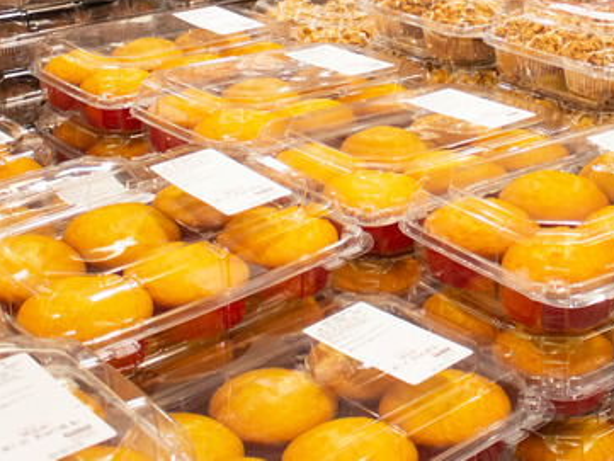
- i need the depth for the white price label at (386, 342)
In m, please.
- Approx. 1.141 m
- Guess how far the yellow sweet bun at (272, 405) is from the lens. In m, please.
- Approx. 1.101 m
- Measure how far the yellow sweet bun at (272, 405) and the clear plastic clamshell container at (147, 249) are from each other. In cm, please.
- Approx. 16.6 cm
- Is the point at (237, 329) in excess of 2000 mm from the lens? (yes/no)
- No
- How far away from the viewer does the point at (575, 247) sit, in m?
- Approx. 1.163 m
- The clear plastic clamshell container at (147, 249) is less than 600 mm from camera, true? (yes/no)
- No
